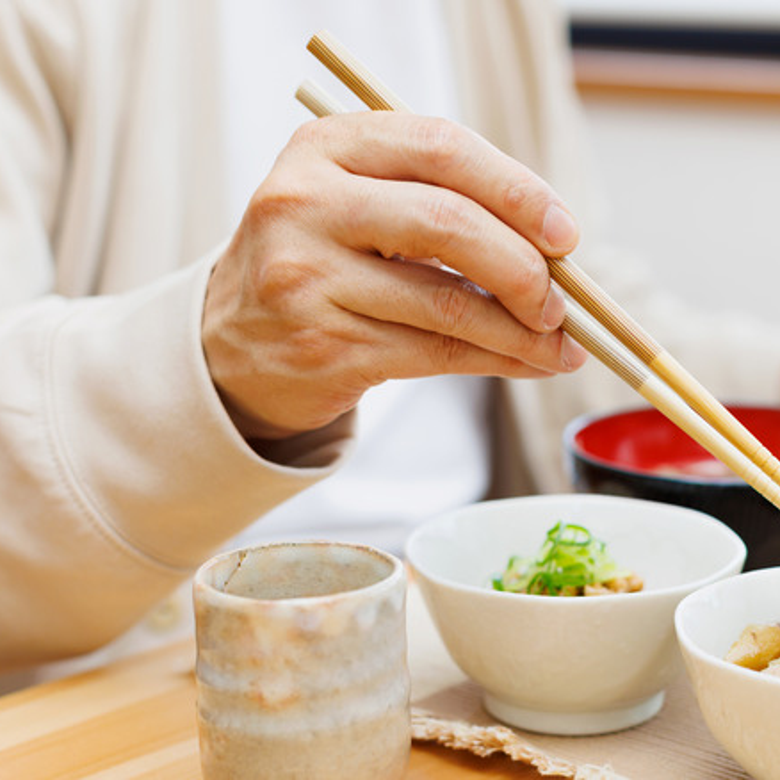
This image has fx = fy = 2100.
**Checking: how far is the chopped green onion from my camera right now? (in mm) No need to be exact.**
660 mm

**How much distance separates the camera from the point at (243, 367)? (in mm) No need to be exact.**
670 mm

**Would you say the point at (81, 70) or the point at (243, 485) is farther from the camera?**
the point at (81, 70)

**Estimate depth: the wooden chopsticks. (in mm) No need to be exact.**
639 mm

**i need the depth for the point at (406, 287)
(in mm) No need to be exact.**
638 mm

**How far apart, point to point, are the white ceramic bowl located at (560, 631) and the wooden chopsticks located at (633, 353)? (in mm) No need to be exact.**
87 mm

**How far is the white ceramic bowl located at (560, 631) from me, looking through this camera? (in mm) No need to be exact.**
627 mm

